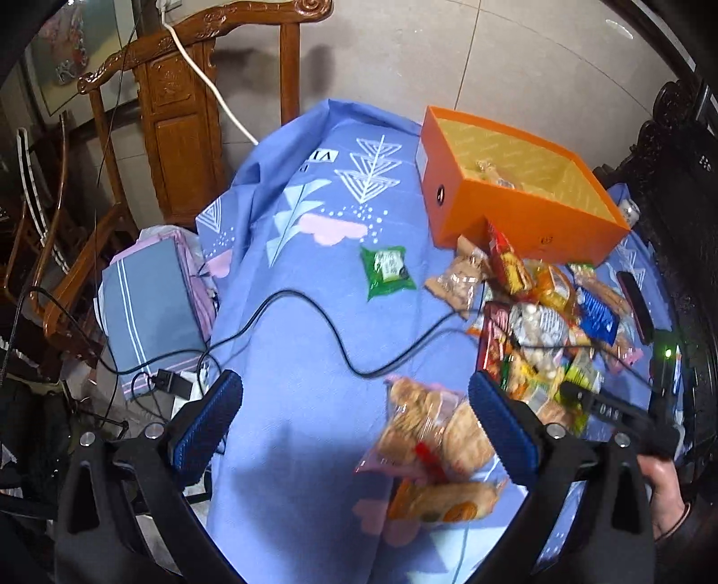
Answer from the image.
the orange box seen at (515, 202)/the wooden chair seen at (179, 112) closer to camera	The orange box.
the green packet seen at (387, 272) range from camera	29.4 centimetres.
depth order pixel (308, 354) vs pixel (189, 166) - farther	Pixel (189, 166).
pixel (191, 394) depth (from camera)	41.3 centimetres.
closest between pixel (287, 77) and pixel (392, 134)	Pixel (287, 77).
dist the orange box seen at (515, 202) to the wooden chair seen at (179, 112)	61.7 centimetres.
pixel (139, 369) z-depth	42.4 centimetres.
